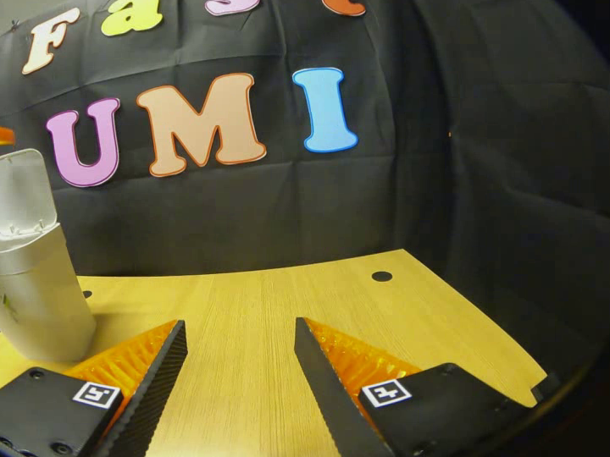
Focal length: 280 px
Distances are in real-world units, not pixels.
The direct distance between the point at column 230, row 263 and the point at column 202, row 276 works out to 4.0 inches.
Of the point at column 28, row 311 and the point at column 292, row 24, the camera is closer to the point at column 28, row 311.
Checking the point at column 10, row 291 against the point at column 202, row 276, the farther from the camera turns out to be the point at column 202, row 276.
The point at column 435, row 283 appears at a camera distance of 26.6 inches.
From the point at column 435, row 283 to the point at column 10, row 291 it is 36.0 inches.
A straight line from the point at column 28, row 311 to the point at column 77, row 199 would be 22.8 inches long.
